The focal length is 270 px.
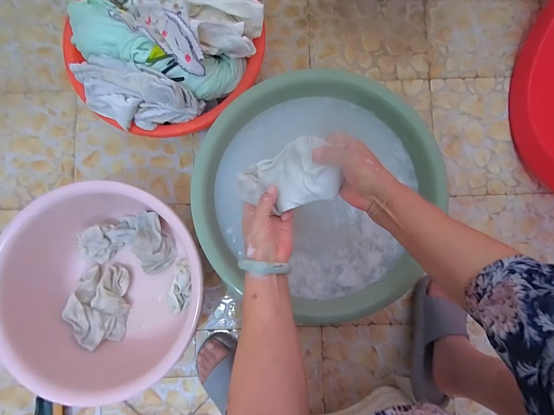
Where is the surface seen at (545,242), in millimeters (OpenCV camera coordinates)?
(628, 82, 622)

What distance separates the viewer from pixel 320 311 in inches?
21.03

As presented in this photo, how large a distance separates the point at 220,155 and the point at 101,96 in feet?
0.767

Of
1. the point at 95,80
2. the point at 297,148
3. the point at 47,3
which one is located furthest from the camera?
the point at 47,3

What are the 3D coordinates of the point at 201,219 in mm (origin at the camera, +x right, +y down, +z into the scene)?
(-140, 23, 490)

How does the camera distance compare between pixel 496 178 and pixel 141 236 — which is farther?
pixel 496 178

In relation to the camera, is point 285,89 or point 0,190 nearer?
point 285,89

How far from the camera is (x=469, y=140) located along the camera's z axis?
0.646 meters

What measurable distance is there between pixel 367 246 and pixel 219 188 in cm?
30.7

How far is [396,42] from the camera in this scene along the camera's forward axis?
2.186 ft

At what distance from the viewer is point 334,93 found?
524mm

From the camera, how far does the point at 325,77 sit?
1.672 ft

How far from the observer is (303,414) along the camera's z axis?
287 millimetres

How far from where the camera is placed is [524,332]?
0.737 ft

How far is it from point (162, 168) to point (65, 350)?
432 millimetres

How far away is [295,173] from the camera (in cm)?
39.0

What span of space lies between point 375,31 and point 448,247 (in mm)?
616

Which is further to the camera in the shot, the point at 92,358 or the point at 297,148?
the point at 92,358

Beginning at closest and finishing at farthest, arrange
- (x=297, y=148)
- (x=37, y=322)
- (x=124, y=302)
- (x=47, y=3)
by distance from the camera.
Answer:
(x=297, y=148) < (x=37, y=322) < (x=124, y=302) < (x=47, y=3)

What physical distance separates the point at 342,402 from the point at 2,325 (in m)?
0.699

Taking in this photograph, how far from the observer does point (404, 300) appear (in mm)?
623

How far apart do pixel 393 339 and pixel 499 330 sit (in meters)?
0.425

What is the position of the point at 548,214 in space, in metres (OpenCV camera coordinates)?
(0.645, 0.016, 0.631)
